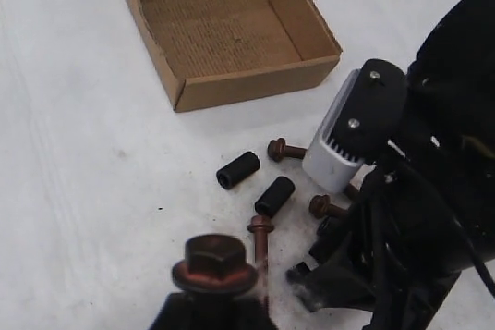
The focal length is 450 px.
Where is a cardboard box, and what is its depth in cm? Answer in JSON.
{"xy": [233, 46], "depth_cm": 43.9}
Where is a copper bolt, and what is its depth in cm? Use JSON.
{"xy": [214, 267], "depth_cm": 10.5}
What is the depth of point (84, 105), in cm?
37.1
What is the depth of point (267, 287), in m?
0.335
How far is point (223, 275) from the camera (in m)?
0.105
